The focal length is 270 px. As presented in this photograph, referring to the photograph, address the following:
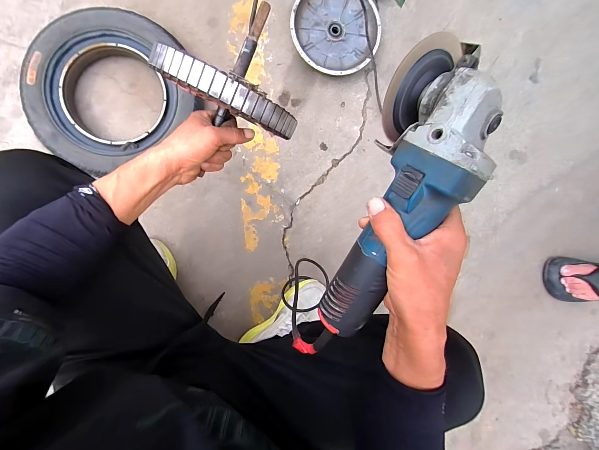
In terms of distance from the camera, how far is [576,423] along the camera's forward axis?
832 mm

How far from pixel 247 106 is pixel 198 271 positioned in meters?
0.489

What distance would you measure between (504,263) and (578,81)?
50.4 cm

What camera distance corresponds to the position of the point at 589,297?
0.738 metres

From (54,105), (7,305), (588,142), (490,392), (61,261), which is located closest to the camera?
(7,305)

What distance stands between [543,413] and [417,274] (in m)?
1.037

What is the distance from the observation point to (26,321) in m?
0.230

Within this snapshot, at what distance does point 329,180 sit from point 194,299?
1.477 ft

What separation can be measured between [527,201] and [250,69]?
0.810m

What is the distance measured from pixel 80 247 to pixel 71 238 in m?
0.014

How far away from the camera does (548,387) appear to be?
816 mm

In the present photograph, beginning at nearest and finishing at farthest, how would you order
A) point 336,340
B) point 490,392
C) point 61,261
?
point 61,261 < point 336,340 < point 490,392

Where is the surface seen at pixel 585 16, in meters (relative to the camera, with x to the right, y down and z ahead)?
(0.751, -0.547, 0.709)

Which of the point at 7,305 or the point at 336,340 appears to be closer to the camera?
the point at 7,305

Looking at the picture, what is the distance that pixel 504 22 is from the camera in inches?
27.02

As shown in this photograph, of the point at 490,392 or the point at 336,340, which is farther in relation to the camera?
the point at 490,392

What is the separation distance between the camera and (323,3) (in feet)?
2.100

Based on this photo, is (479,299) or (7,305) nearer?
(7,305)

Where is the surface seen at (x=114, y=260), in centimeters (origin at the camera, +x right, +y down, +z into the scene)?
(-23.6, 4.6, 34.5)

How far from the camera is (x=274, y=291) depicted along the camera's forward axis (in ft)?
2.270

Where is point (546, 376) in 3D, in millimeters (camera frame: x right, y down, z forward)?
(734, 449, 805)

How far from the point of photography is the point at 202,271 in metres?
0.673

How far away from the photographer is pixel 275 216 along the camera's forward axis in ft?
2.252
